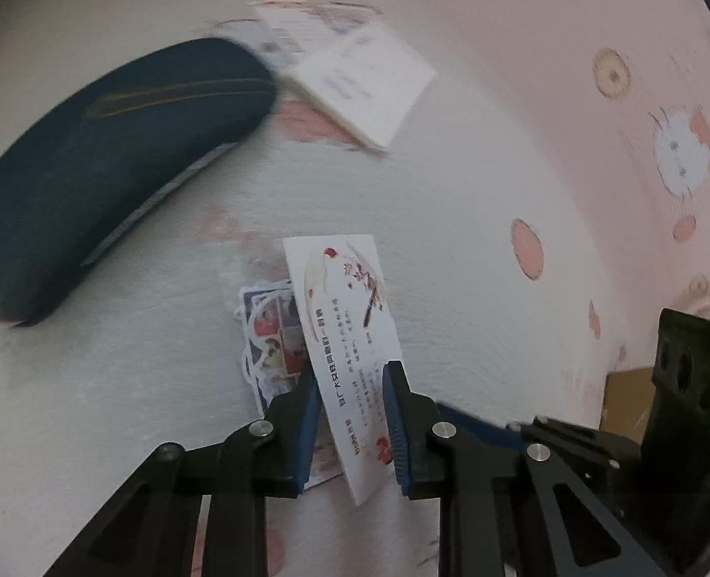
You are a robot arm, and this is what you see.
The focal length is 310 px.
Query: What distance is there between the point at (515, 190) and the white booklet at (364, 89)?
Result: Around 170 mm
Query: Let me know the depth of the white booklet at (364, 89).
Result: Around 165 mm
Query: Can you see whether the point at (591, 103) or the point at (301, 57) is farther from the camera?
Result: The point at (591, 103)
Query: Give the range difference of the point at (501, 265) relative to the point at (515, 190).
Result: Around -35 mm
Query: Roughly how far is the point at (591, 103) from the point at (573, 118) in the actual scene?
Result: Around 35 mm
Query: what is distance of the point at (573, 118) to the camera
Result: Around 259 mm
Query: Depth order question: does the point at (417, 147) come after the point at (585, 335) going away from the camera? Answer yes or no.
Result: No
